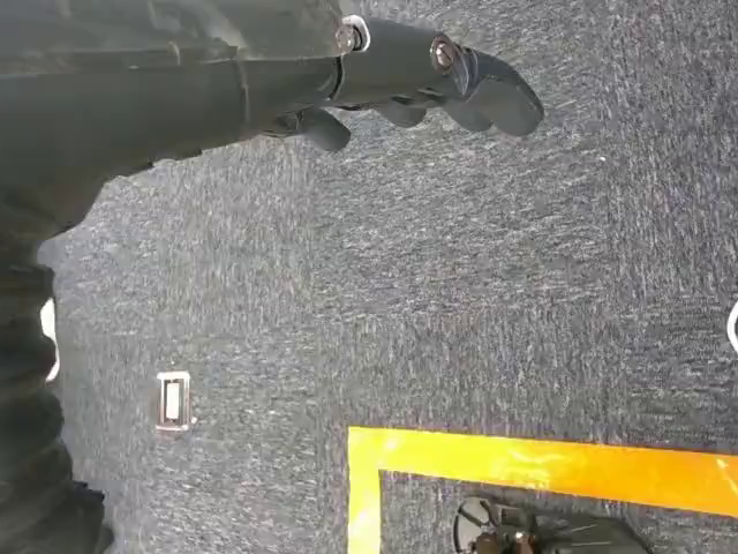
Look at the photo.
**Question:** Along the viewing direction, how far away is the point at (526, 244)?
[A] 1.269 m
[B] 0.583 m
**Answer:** B

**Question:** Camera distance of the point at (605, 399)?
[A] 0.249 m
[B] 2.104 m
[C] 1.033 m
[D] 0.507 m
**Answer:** D

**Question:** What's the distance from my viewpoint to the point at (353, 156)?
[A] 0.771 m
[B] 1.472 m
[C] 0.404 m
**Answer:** A

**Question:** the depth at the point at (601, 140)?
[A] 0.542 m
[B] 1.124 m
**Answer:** A

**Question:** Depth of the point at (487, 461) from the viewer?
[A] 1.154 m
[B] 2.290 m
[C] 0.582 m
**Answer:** C

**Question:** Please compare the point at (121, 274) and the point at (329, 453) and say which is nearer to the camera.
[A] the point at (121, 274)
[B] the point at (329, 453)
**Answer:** B

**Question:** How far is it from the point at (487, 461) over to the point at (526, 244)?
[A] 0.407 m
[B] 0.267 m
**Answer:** B

